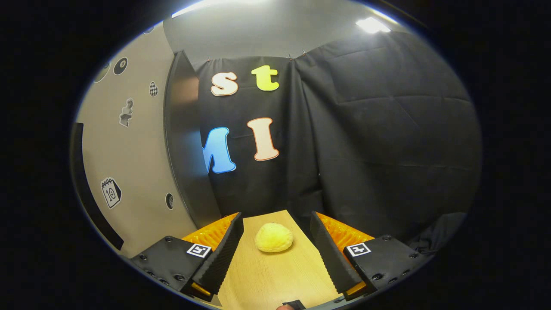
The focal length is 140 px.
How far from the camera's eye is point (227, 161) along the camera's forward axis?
30.98 inches

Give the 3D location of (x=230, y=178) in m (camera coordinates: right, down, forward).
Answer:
(-0.285, 0.141, 0.797)

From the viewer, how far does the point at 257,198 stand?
84.5 cm

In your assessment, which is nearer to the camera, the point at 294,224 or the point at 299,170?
the point at 294,224

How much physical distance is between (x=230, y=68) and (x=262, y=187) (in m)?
1.007

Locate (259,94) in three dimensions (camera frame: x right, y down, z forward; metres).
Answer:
(-0.116, -0.490, 0.838)

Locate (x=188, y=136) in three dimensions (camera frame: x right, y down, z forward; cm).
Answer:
(-33.0, -9.4, 43.4)

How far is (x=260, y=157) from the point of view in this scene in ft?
2.760

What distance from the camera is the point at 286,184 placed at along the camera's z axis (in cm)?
90.1

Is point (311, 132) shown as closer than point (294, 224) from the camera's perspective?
No

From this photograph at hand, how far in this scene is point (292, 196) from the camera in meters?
0.890

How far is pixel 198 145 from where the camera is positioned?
55.2 centimetres

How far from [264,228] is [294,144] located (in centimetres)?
59.0

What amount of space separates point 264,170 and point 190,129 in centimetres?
52.3

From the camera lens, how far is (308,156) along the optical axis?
861 millimetres

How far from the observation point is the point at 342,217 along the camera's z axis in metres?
0.688

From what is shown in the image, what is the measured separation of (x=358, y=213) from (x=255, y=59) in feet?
4.695

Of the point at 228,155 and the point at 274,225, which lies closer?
the point at 274,225

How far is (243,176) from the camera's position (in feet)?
2.688

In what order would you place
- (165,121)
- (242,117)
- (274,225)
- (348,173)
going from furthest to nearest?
(242,117)
(348,173)
(274,225)
(165,121)

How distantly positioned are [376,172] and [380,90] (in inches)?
18.08

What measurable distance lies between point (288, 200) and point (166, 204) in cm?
77.9

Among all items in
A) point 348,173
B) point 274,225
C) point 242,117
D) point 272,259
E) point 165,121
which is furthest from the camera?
point 242,117
